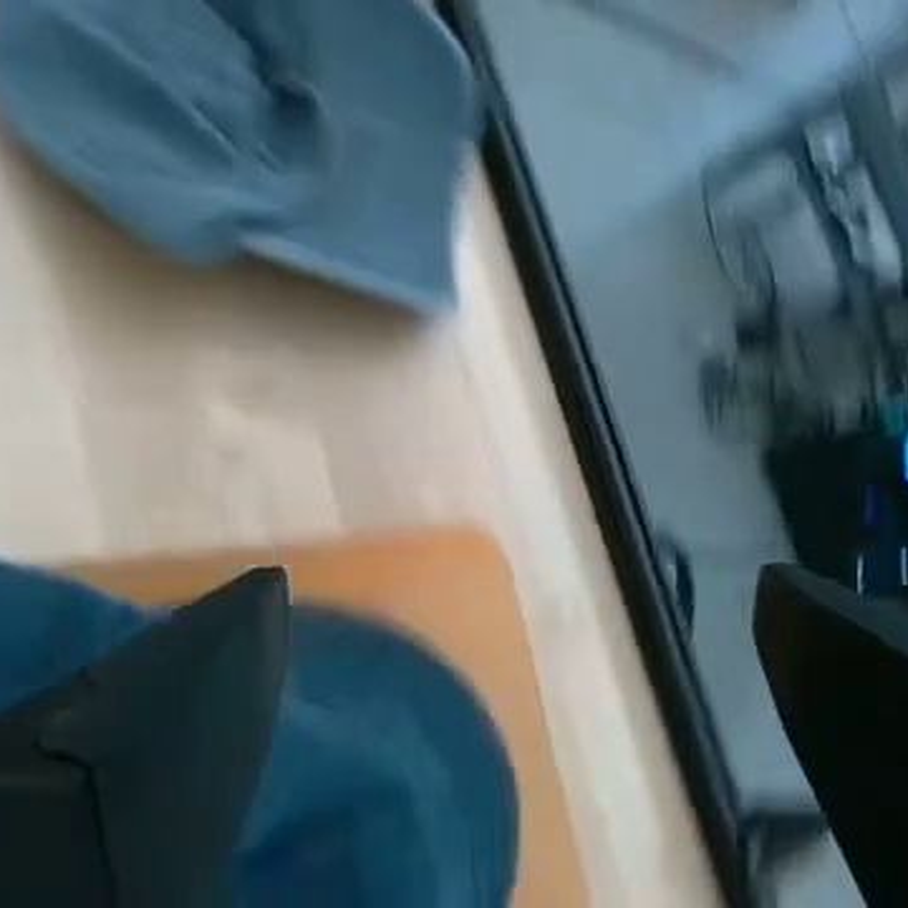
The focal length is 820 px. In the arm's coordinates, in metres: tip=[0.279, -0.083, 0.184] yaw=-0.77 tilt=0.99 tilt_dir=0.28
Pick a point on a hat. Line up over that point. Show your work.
Hat: pixel (258, 124)
Spot straight below the gripper: (92, 740)
Gap right in the image: about 0.017 m
Gap up in the image: about 0.250 m
Image right, in the arm's axes = (cos(yaw), sin(yaw)) = (cos(-0.77), sin(-0.77)) = (0.718, -0.696)
Image up, in the arm's axes = (-sin(yaw), cos(yaw)) = (0.696, 0.718)
Move = gap right * image right + gap up * image up = 0.017 * (0.718, -0.696) + 0.250 * (0.696, 0.718) = (0.186, 0.168) m
Target = tip + move = (0.279, -0.083) + (0.186, 0.168) = (0.465, 0.085) m
Distance to move = sqrt(0.186^2 + 0.168^2) = 0.251 m
Lined up before the move (within 0.02 m)? 0.251 >= 0.02, so no
